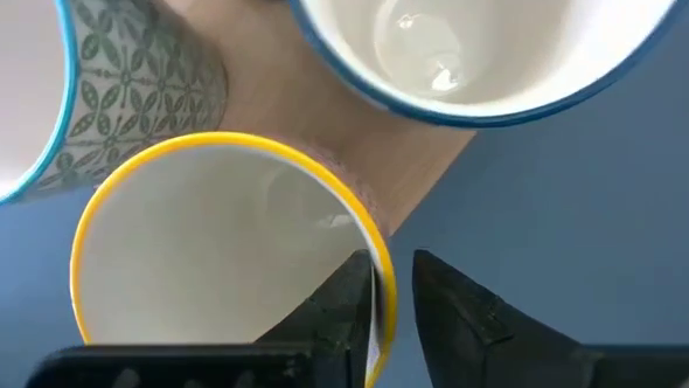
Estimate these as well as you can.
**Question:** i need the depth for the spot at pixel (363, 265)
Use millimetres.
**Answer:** 93 mm.

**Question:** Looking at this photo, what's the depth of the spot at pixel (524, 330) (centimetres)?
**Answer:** 6.1 cm.

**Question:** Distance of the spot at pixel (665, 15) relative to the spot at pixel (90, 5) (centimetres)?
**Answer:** 13.0 cm.

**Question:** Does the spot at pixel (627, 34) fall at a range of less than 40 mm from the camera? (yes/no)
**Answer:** No.

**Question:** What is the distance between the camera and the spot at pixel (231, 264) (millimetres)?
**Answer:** 157 mm.

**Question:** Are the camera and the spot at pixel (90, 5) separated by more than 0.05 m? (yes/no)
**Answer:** Yes.

